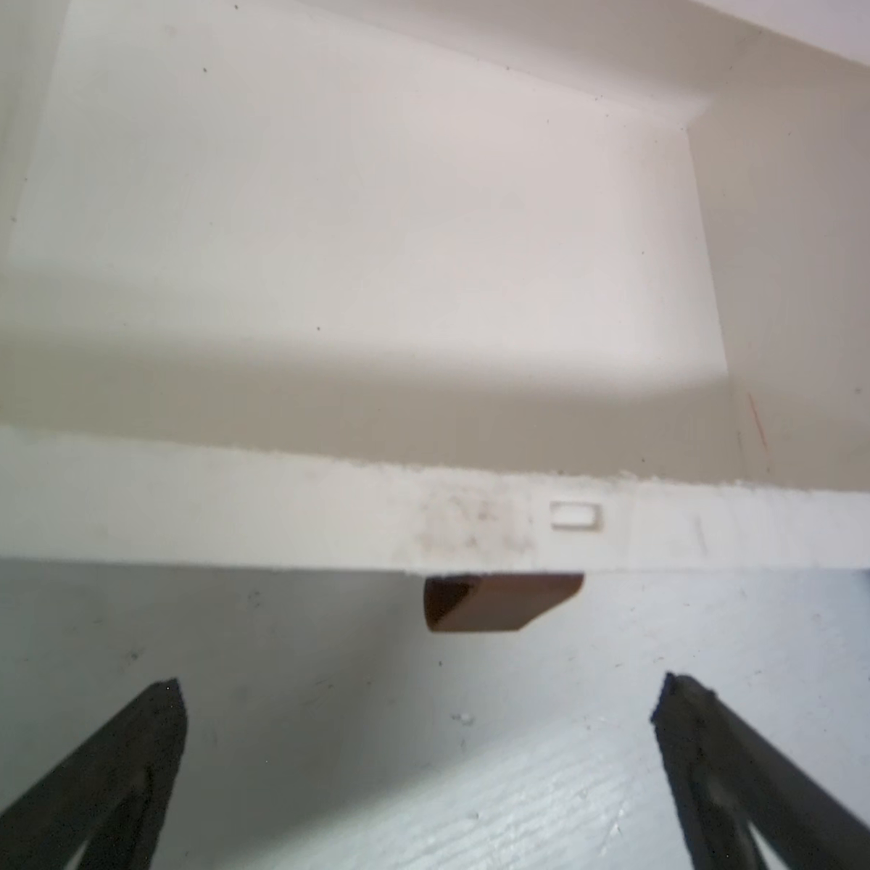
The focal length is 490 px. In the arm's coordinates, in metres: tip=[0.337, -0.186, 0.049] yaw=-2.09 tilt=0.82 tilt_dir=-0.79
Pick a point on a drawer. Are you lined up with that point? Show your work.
Drawer: pixel (565, 520)
Where the gripper would land, going straight down: (386, 676)
Gap right in the picture ≈ 0.011 m
Gap up in the picture ≈ 0.028 m
Picture right, in the arm's axes = (cos(yaw), sin(yaw)) = (cos(-2.09), sin(-2.09)) = (-0.496, -0.868)
Picture up, in the arm's axes = (-sin(yaw), cos(yaw)) = (0.868, -0.496)
Move = gap right × picture right + gap up × picture up = 0.011 × (-0.496, -0.868) + 0.028 × (0.868, -0.496) = (0.019, -0.023) m
Goal = tip + move = (0.337, -0.186) + (0.019, -0.023) = (0.356, -0.209) m
Distance to move = √(0.019² + (-0.023)²) = 0.030 m
Lined up (within 0.02 m)? 0.030 ≥ 0.02, so no
